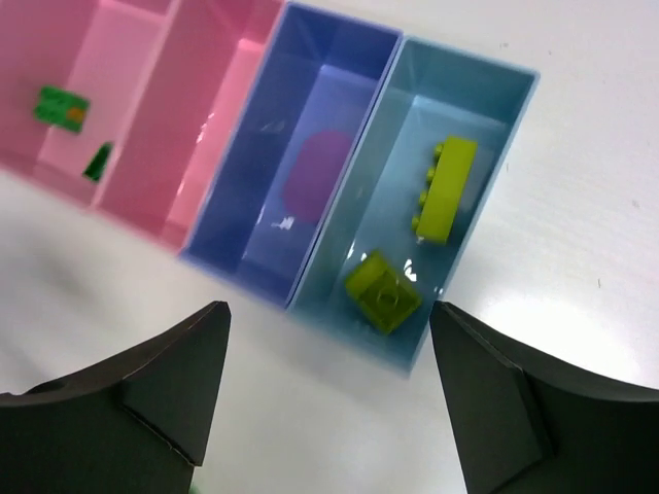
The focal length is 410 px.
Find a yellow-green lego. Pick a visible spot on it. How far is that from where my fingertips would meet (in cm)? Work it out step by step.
Where the fingertips would meet: pixel (329, 311), depth ≈ 14.9 cm
Yellow-green lego: pixel (387, 298), depth ≈ 26.2 cm
Forward = object depth - fingertip depth = 26.2 - 14.9 = 11.3 cm
Right of the fingertips ≈ 3.5 cm
Down from the fingertips ≈ 0.9 cm
Distance = sqrt(forward^2 + right^2 + down^2) = sqrt(11.3^2 + 3.5^2 + 0.9^2) = 11.9 cm
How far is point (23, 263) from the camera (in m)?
0.360
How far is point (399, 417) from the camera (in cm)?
27.4
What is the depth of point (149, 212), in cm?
30.3
